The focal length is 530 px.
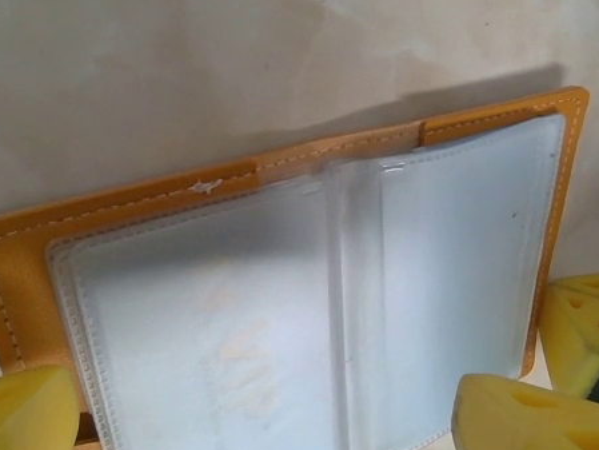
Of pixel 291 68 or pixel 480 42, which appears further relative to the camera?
pixel 480 42

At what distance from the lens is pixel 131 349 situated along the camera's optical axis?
0.349 feet

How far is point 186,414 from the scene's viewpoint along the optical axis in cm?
11.8

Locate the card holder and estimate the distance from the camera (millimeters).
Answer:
(284, 281), 119 millimeters

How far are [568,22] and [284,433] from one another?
0.136 m

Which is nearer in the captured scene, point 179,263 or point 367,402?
point 179,263

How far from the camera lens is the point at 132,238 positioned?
100 mm

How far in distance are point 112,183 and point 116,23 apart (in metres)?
0.030

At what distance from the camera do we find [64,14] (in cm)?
8.7

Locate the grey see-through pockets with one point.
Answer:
(458,267)

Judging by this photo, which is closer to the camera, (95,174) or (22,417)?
(22,417)

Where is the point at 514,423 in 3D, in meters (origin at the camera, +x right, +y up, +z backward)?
(0.030, -0.028, -0.077)

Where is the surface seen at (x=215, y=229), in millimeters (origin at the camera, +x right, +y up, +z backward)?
(-17, -1, -107)

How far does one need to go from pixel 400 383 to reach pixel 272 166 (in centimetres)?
7.5

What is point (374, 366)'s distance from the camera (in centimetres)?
14.2

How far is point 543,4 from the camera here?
0.466 ft

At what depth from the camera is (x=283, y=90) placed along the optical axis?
113 millimetres

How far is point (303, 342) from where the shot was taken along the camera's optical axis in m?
0.127

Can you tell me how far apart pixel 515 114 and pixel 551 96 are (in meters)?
0.015
